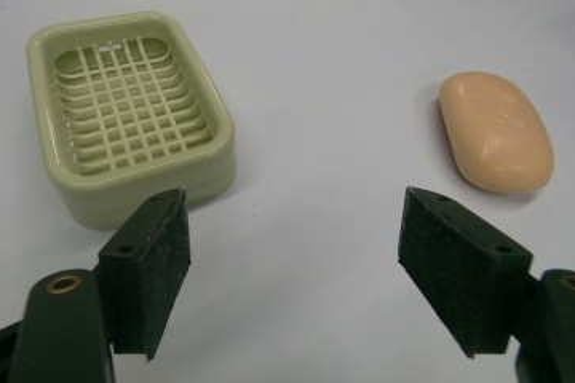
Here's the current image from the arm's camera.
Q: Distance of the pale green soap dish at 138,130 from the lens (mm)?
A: ~176 millimetres
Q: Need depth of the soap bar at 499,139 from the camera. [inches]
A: ~7.3 inches
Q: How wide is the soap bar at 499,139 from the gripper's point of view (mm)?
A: ~53 millimetres
